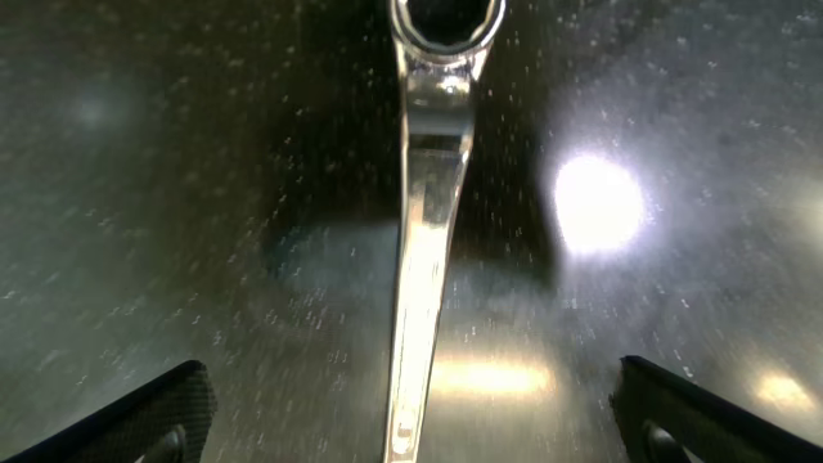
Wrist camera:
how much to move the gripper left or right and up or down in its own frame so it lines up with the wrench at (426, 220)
0.4 cm right; 3.4 cm up

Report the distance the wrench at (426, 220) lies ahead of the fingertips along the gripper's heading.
~1.8 cm

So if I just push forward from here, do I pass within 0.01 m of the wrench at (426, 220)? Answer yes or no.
No

